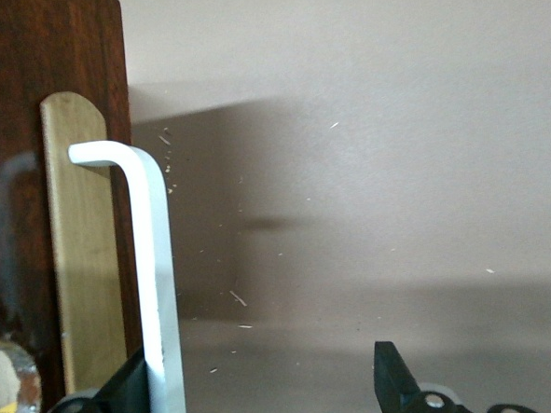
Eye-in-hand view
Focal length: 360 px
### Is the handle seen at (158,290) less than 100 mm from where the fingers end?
yep

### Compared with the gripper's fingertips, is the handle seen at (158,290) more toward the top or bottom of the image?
top

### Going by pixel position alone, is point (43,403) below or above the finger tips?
below

